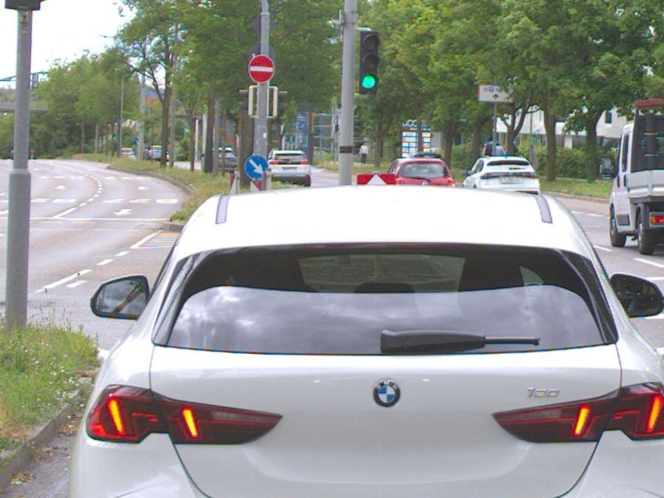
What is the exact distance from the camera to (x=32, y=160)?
19036 millimetres

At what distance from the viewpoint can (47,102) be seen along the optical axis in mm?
19224

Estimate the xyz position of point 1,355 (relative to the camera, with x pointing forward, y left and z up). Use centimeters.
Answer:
(1595, 202, -65)

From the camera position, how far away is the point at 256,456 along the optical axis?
6620 mm

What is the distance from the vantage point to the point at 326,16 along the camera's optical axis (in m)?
61.7

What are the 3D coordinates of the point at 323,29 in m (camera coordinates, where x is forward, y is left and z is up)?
(60.88, 0.20, 5.15)

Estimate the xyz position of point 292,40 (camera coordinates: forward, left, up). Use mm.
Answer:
(60794, 928, 4872)

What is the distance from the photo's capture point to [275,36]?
2406 inches

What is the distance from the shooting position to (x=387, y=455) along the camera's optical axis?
21.6 ft

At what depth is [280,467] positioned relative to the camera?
661cm

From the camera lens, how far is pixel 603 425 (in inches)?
258

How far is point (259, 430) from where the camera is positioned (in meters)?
6.58
